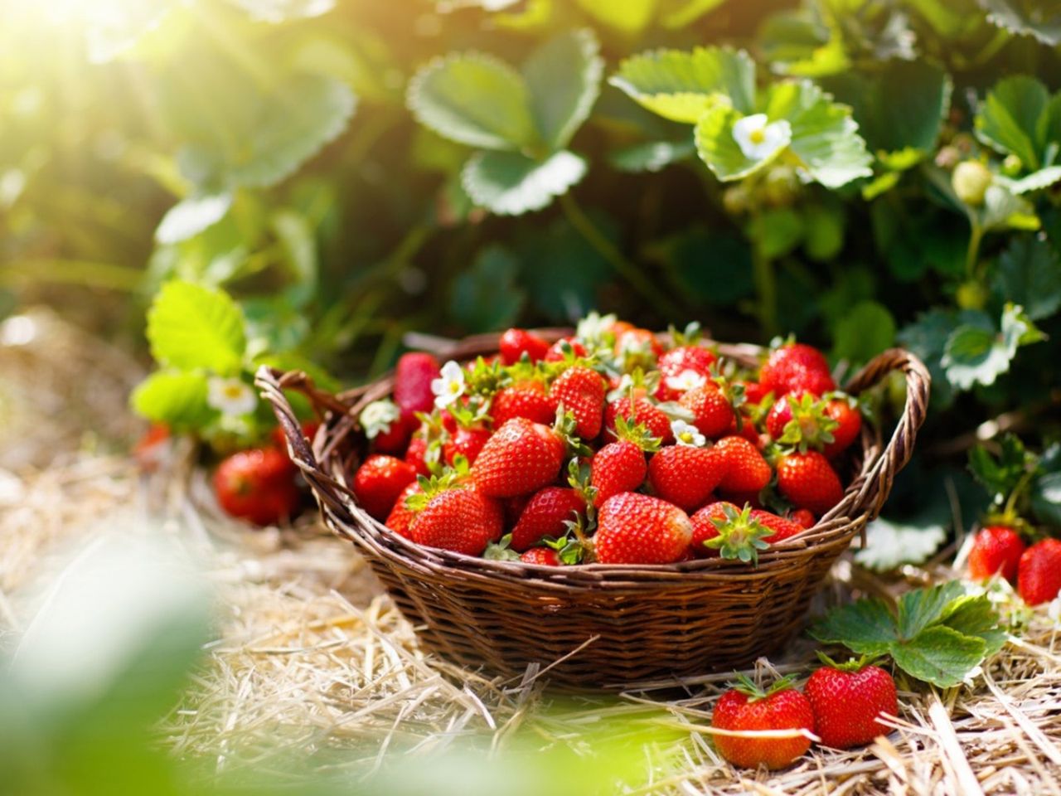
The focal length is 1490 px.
Q1. Is the strawberry @ (641,531) less than 90 centimeters from the camera? True or false?
A1. true

Q2. distance camera the woven basket rim @ (590,573)
(in cm) Just the number.
A2. 47.9

Q3. How far is the wicker basket @ (597,598) from where the picture was taken, in cm? Just the number.
A3. 48.4

Q4. what depth is point (1048,362) at
(in cm) Just the number.
A4. 63.8

Q5. So how far away from us is the red strawberry @ (763,717) in this picture, in cm? Just the number.
A5. 49.0

